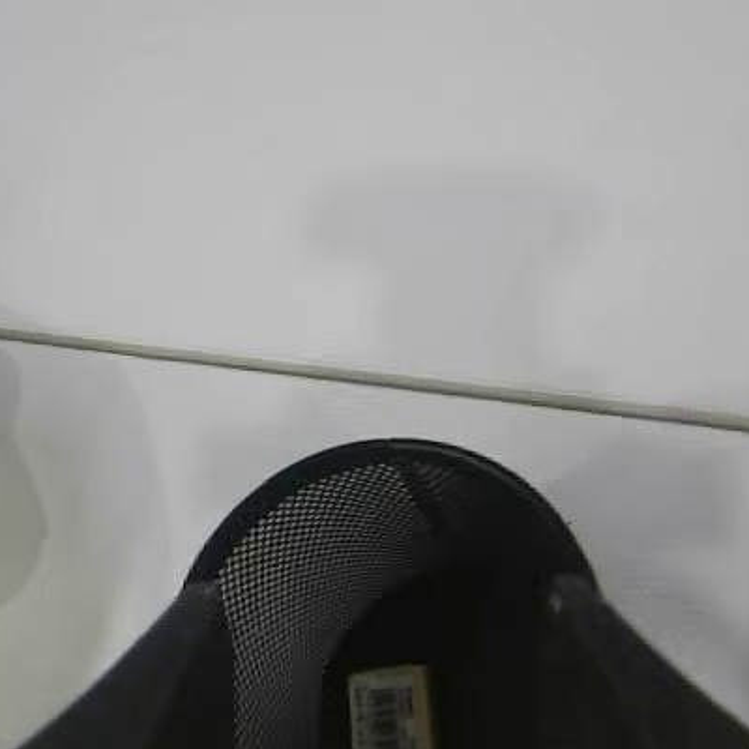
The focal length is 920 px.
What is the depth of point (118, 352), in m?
0.340
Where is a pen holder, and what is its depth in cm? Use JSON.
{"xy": [345, 542], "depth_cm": 22.1}
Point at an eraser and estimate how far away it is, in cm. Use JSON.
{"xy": [394, 729], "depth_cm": 24.9}
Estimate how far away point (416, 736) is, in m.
0.247
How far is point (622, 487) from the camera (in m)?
0.272
